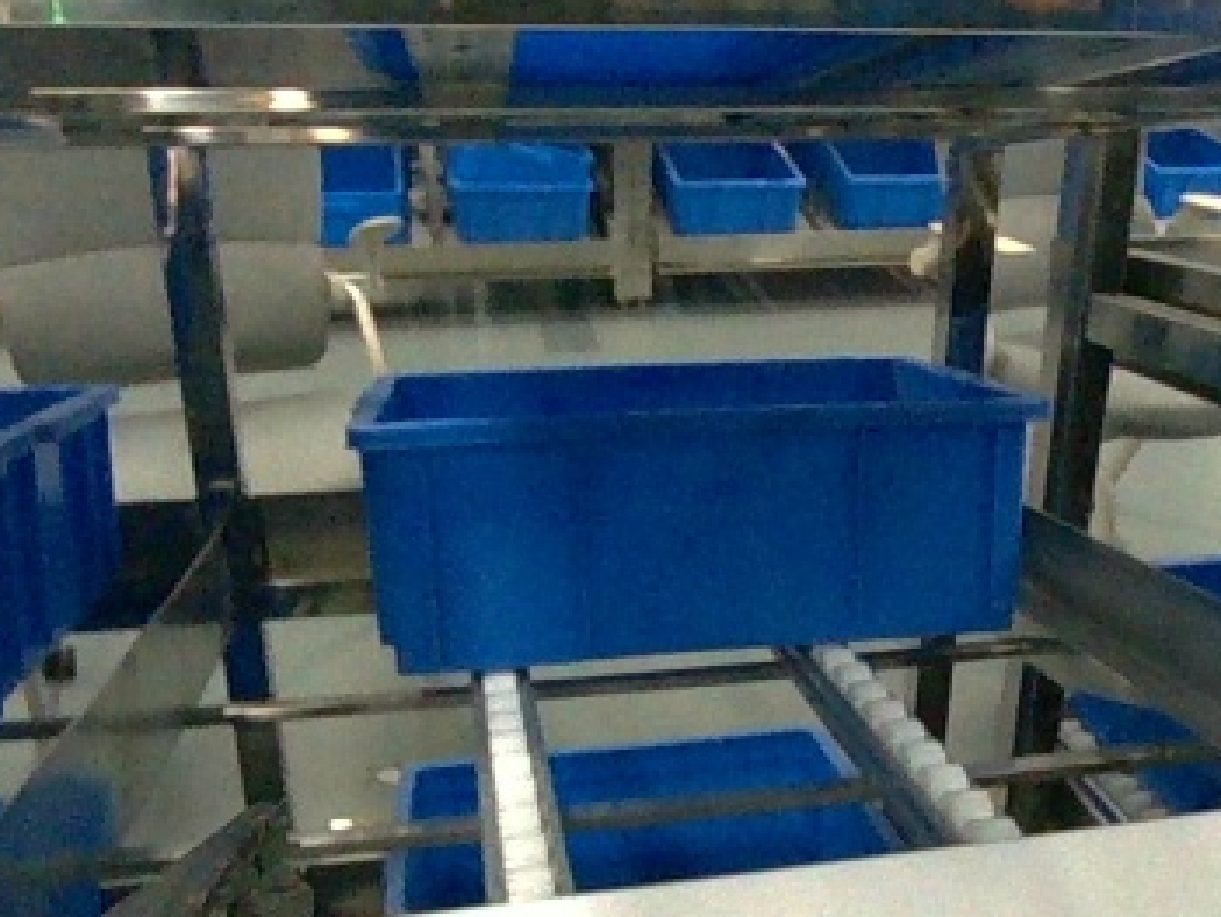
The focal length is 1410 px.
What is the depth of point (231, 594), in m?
1.114
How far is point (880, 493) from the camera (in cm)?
93.0
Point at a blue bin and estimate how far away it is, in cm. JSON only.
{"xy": [563, 514], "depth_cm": 89.4}
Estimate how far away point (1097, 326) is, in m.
1.130
